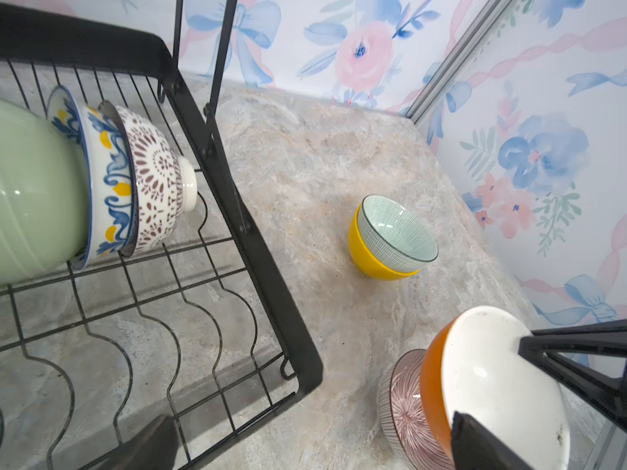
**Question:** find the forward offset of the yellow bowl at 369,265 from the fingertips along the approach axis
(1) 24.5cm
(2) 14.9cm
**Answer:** (1)

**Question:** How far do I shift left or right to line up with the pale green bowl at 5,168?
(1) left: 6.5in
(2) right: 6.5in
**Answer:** (1)

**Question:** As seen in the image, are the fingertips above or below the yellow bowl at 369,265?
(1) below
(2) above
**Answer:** (1)

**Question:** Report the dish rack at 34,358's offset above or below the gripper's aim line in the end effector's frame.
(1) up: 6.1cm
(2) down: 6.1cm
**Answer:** (2)

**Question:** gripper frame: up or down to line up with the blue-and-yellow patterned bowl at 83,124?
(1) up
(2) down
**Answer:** (1)

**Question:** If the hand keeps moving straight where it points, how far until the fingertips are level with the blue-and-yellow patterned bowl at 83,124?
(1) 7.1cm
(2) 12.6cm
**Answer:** (2)

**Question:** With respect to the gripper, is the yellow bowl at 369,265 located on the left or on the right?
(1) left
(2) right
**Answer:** (2)

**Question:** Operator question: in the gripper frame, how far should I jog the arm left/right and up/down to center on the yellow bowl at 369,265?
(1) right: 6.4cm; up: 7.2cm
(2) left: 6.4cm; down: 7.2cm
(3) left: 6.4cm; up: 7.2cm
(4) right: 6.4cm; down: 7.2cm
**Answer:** (4)

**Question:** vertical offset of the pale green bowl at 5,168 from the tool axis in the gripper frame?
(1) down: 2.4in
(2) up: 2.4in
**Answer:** (2)

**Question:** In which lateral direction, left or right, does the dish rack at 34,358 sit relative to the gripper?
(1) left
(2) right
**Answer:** (1)

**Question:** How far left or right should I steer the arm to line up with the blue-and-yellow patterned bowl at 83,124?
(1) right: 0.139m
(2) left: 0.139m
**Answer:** (2)

